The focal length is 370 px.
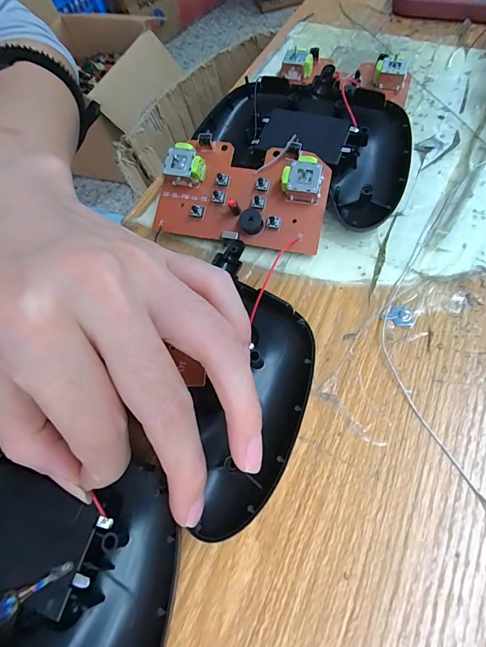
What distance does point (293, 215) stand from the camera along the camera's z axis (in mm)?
188

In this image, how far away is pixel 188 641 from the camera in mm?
142

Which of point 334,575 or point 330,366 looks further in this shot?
point 330,366

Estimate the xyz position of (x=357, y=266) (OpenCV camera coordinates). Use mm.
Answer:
(59, -31, 182)

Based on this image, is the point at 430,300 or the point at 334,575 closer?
the point at 334,575

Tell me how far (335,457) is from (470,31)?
0.311 metres

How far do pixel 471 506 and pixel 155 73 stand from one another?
139.2cm

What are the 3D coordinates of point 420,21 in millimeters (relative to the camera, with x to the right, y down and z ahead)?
(140, -239, 254)

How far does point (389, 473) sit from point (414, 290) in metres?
0.082

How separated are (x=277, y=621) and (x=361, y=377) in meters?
0.091

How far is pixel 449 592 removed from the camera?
0.134m

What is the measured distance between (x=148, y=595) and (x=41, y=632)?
0.035 m

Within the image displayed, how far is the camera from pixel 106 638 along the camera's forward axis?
0.143 meters

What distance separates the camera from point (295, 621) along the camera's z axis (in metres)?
0.138

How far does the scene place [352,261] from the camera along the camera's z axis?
0.184 meters

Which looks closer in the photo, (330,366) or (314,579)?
(314,579)

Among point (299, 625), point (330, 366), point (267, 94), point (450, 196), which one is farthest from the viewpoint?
point (267, 94)

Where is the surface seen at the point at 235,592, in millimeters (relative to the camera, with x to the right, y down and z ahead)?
(-2, 93, 144)

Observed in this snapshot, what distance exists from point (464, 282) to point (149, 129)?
26.39 inches

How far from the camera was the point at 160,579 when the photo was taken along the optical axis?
0.483 feet

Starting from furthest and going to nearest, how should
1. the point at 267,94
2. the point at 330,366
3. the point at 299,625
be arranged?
the point at 267,94
the point at 330,366
the point at 299,625

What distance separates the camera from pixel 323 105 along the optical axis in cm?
21.2

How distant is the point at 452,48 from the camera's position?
0.781 ft
